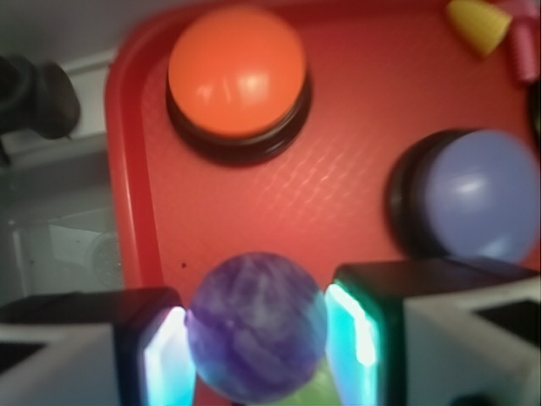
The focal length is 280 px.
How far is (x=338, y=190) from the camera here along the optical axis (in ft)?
0.542

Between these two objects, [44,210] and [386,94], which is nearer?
[386,94]

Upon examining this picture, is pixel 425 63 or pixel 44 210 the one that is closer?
pixel 425 63

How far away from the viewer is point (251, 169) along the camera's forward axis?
0.166 m

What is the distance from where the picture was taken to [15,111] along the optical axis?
14.4 cm

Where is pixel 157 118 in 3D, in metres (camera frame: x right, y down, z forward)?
(-0.060, -0.054, 0.168)

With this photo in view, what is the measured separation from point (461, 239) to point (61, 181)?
24.4 centimetres

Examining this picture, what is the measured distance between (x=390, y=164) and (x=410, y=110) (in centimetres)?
3.7

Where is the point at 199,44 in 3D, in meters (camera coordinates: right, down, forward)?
(-0.028, -0.080, 0.134)

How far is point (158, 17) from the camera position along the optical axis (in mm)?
157

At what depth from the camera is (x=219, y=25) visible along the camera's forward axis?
0.134 m

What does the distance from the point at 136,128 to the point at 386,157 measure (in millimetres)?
151

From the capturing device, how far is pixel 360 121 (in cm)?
16.8

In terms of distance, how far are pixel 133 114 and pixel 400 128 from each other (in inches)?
6.38

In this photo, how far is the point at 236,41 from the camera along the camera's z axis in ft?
0.436

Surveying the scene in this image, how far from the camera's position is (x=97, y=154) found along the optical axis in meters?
0.178

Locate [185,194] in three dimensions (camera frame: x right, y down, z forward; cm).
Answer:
(-4.2, -0.8, 16.5)

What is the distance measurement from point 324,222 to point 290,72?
8.4 cm

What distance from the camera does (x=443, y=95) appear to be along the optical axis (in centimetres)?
16.9

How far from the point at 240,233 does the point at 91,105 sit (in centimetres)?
12.8
